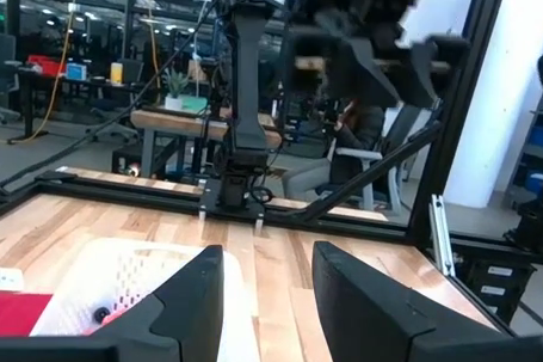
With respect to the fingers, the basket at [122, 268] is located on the left.
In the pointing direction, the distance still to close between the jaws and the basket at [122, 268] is 10.6 inches.
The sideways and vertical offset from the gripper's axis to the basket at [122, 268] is 5.1 inches to the left and 6.5 inches down.
